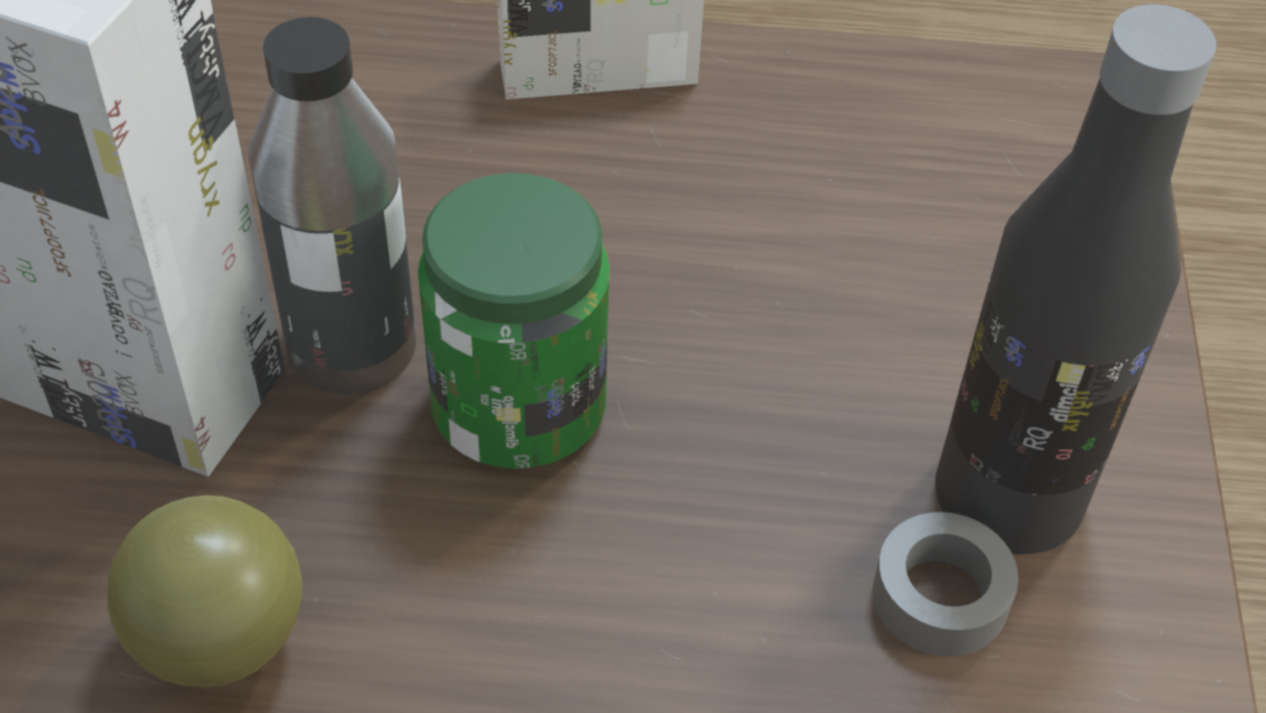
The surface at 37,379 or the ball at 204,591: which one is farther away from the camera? The surface at 37,379, I'd say.
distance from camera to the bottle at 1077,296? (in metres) It's roughly 0.556 m from the lens.
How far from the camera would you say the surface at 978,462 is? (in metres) Depth: 0.637 m.
